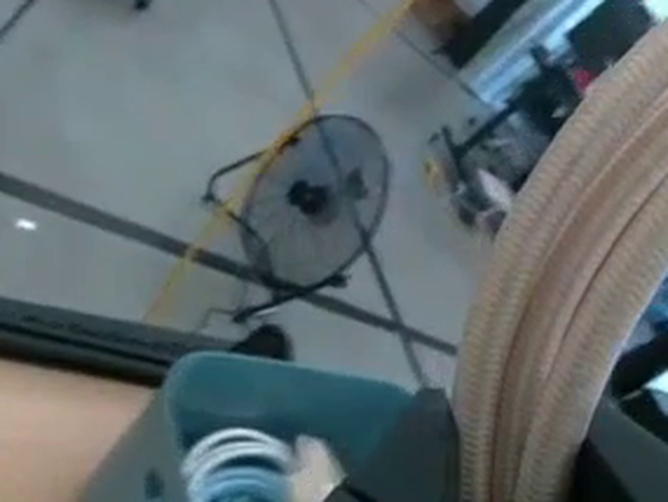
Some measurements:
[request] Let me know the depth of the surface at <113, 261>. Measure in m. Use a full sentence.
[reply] The camera sees the surface at <113, 261> at a depth of 2.1 m.
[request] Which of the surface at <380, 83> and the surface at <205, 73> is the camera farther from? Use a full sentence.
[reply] In this photo, of the surface at <380, 83> and the surface at <205, 73>, the more distant one is the surface at <380, 83>.
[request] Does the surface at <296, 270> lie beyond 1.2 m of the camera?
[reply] yes
